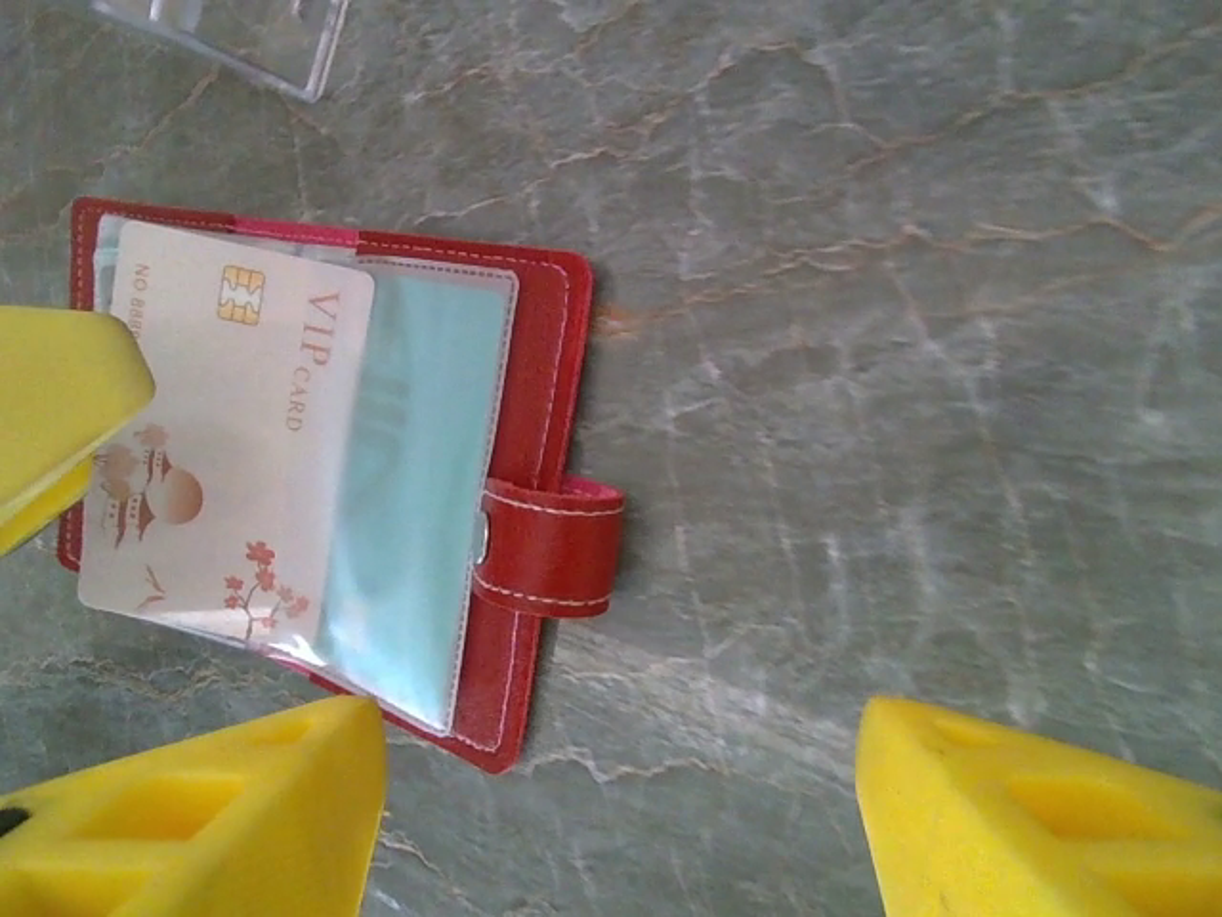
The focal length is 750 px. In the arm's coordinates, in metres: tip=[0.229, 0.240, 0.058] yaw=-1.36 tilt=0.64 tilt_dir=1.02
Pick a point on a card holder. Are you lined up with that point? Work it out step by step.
Card holder: at (548, 526)
Where the gripper would land if lowered vertically: (737, 646)
Offset right in the picture ≈ -0.029 m
Offset up in the picture ≈ 0.022 m
Picture right, in the arm's axes = (cos(yaw), sin(yaw)) = (cos(-1.36), sin(-1.36)) = (0.209, -0.978)
Picture up, in the arm's axes = (-sin(yaw), cos(yaw)) = (0.978, 0.209)
Move = offset right × picture right + offset up × picture up = -0.029 × (0.209, -0.978) + 0.022 × (0.978, 0.209) = (0.015, 0.033) m
Goal = tip + move = (0.229, 0.240) + (0.015, 0.033) = (0.244, 0.273) m
Distance to move = √(0.015² + 0.033²) = 0.036 m
Lined up (within 0.02 m)? 0.036 ≥ 0.02, so no
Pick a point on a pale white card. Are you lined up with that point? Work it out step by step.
Pale white card: at (210, 505)
Where the gripper would land if lowered vertically: (737, 646)
Offset right in the picture ≈ -0.114 m
Offset up in the picture ≈ 0.021 m
Picture right, in the arm's axes = (cos(yaw), sin(yaw)) = (cos(-1.36), sin(-1.36)) = (0.209, -0.978)
Picture up, in the arm's axes = (-sin(yaw), cos(yaw)) = (0.978, 0.209)
Move = offset right × picture right + offset up × picture up = -0.114 × (0.209, -0.978) + 0.021 × (0.978, 0.209) = (-0.003, 0.116) m
Goal = tip + move = (0.229, 0.240) + (-0.003, 0.116) = (0.226, 0.356) m
Distance to move = √((-0.003)² + 0.116²) = 0.116 m
Lined up (within 0.02 m)? 0.116 ≥ 0.02, so no
